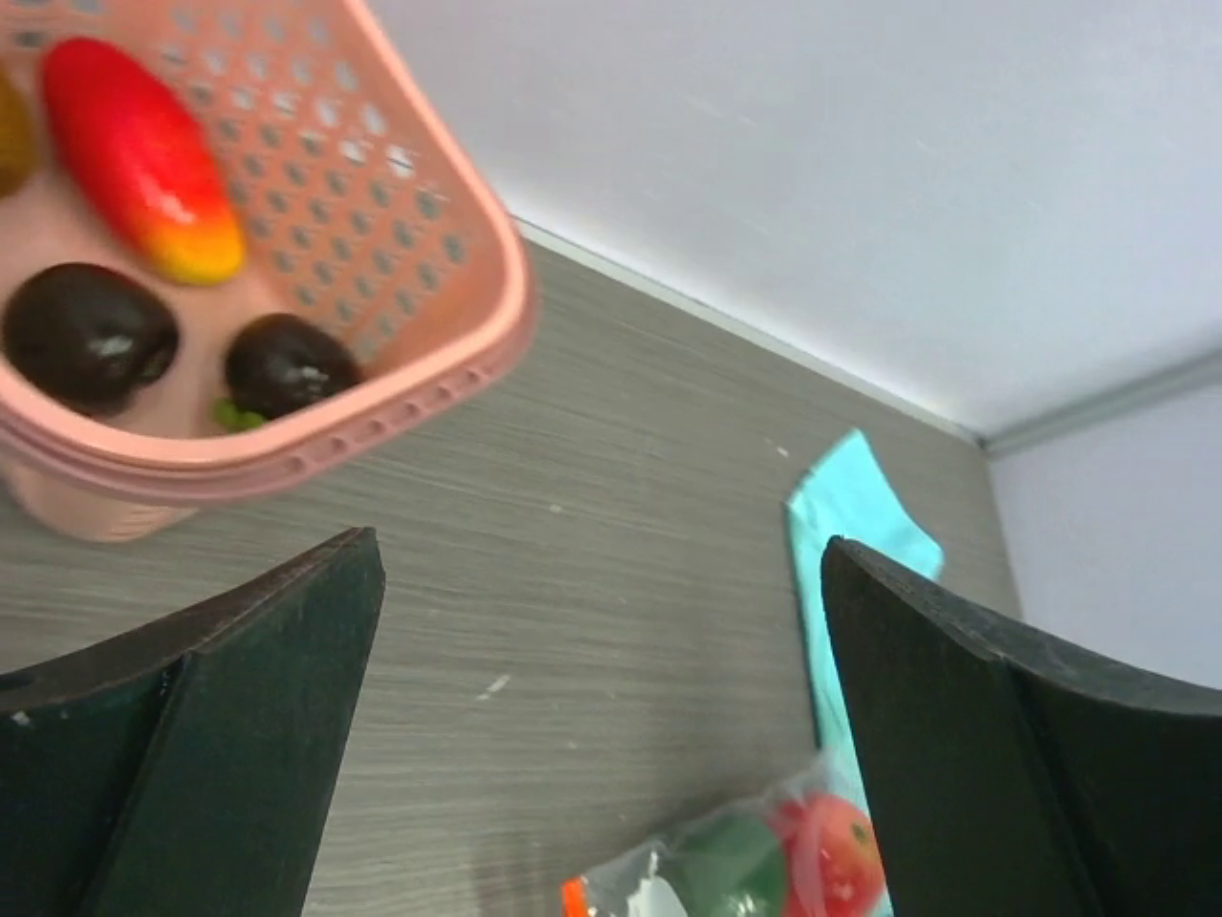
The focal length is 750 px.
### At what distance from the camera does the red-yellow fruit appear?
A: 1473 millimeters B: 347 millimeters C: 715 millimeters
B

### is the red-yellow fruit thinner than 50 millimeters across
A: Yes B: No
B

